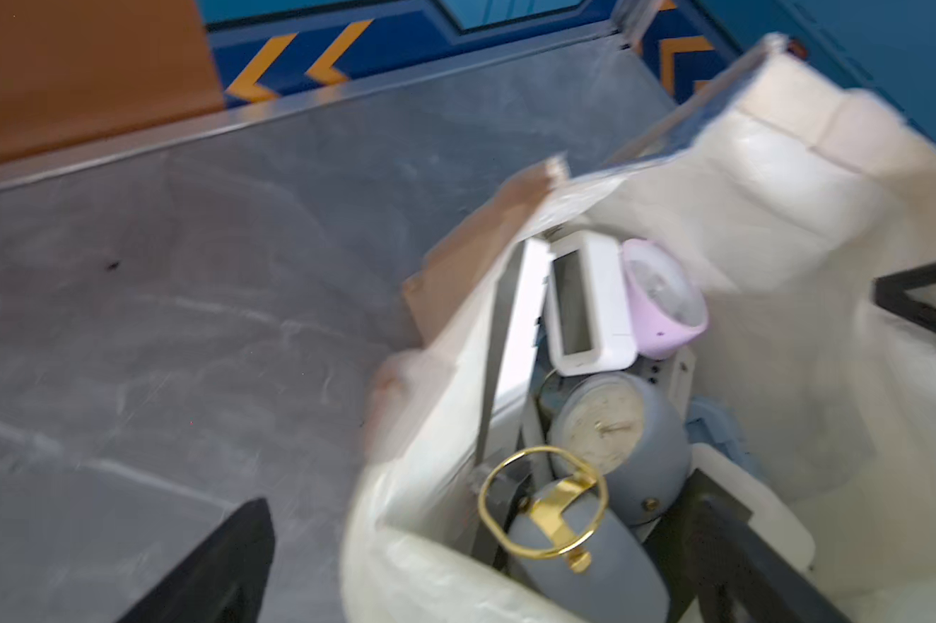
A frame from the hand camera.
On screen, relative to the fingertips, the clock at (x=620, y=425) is higher.
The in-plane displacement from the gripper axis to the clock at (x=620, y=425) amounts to 8.6cm right and 14.1cm down.
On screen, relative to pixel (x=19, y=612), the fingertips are higher.
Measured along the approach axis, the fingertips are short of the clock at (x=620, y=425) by 16.5cm.
